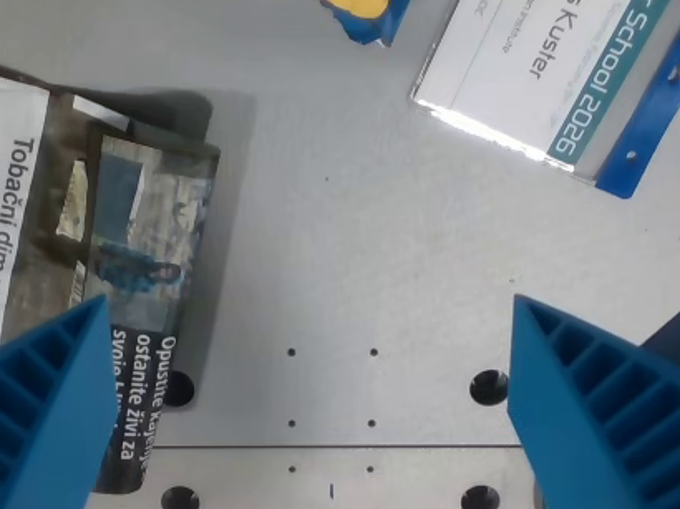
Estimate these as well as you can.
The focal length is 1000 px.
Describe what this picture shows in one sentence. Two blue gripper fingers are over a grey metal surface with holes in it, with a dark printed pack on the left, a name badge in a clear holder at the top right, and part of a blue and yellow item at the top.
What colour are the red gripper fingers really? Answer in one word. Blue
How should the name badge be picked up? Grip the clear holder gently by its edge so that it doesn't bend or crease.
Determine the distance from the spot at <128, 360> to the point at pixel <150, 304>. Report lengths in millimetres. Roughly is fine. Use a full sentence. distance from the spot at <128, 360> to the point at pixel <150, 304> is roughly 25mm
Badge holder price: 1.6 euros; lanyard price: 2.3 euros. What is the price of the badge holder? 1.6 euros
